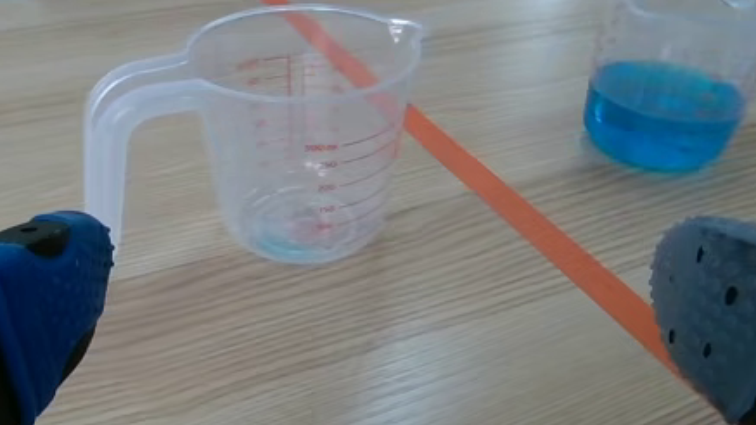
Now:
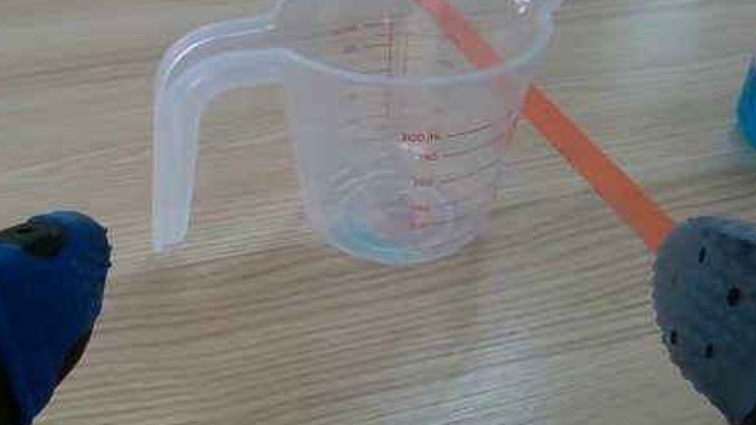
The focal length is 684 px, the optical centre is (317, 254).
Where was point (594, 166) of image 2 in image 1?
[471, 172]
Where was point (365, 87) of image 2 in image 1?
[272, 107]
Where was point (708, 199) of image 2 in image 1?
[566, 193]
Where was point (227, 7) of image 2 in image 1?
[132, 53]
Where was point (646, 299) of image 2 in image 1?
[518, 277]
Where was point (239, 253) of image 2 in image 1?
[167, 266]
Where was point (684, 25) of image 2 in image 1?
[538, 52]
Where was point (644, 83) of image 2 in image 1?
[508, 102]
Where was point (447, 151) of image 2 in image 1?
[344, 159]
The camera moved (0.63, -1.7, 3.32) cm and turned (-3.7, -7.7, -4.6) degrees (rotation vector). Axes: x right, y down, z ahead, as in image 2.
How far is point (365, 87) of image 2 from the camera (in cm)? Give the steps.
In image 1: (272, 107)
Lens distortion: small
With the camera's turn undone = (272, 107) rotated by (3.7, 7.7, 4.6) degrees = (378, 60)
Parallax in y = 60 - 87 = -27 px
Pixels from centre = 60 - 254 = -194 px
Depth = (focal length * move down - pixels from centre * move ahead) / parallax = (684 * (-1.7) - (-194) * 3.32) / (-27) = (-1162.8 - (-644.08)) / (-27) = -518.72 / (-27) = 19.2 cm
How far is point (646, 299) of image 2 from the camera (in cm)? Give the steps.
In image 1: (518, 277)
Lens distortion: small
With the camera's turn undone = (518, 277) rotated by (3.7, 7.7, 4.6) degrees = (621, 254)
Parallax in y = 254 - 299 = -45 px
Pixels from centre = 254 - 254 = 0 px
Depth = (focal length * move down - pixels from centre * move ahead) / parallax = (684 * (-1.7) - 0 * 3.32) / (-45) = (-1162.8 - 0) / (-45) = -1162.8 / (-45) = 25.8 cm
